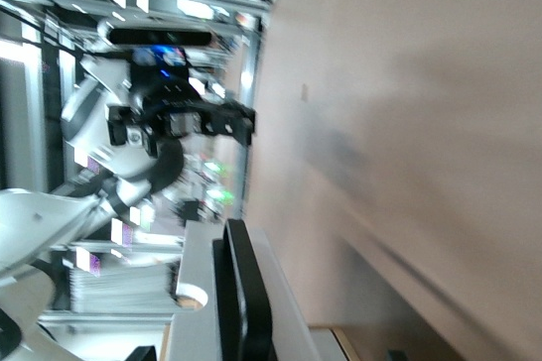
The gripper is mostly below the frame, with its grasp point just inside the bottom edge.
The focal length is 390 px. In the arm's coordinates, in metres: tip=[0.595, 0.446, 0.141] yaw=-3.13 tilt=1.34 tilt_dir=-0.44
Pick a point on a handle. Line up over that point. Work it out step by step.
Handle: at (243, 315)
Spot straight below the gripper: (539, 349)
Offset right in the picture ≈ -0.015 m
Offset up in the picture ≈ 0.018 m
Picture right, in the arm's axes = (cos(yaw), sin(yaw)) = (cos(-3.13), sin(-3.13)) = (-1.000, -0.012)
Picture up, in the arm's axes = (-sin(yaw), cos(yaw)) = (0.012, -1.000)
Move = offset right × picture right + offset up × picture up = -0.015 × (-1.000, -0.012) + 0.018 × (0.012, -1.000) = (0.015, -0.018) m
Target = tip + move = (0.595, 0.446) + (0.015, -0.018) = (0.610, 0.428) m
Distance to move = √(0.015² + (-0.018)²) = 0.023 m
Lined up already (within 0.02 m)? 0.023 ≥ 0.02, so no
